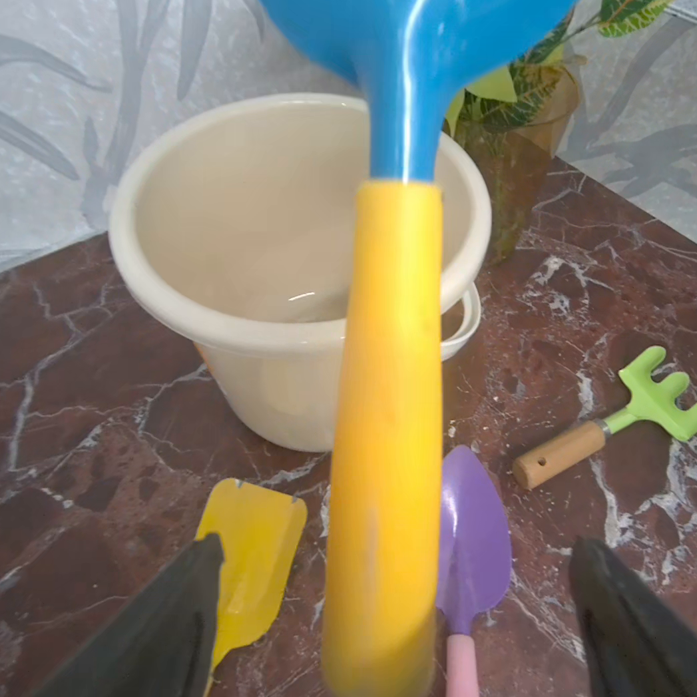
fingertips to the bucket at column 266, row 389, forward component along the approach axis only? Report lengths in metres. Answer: 0.149 m more.
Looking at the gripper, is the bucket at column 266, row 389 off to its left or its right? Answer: Hmm, left.
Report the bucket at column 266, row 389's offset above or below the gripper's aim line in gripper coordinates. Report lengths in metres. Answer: Move the gripper 0.068 m down.
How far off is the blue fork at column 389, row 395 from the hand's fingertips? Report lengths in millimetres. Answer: 39 mm away.
